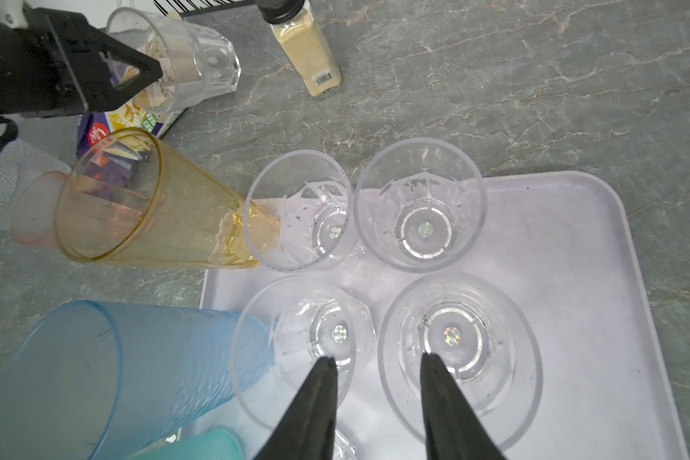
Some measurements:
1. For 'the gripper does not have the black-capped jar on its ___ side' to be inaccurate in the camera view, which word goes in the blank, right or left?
left
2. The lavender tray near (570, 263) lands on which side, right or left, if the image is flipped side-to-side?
left
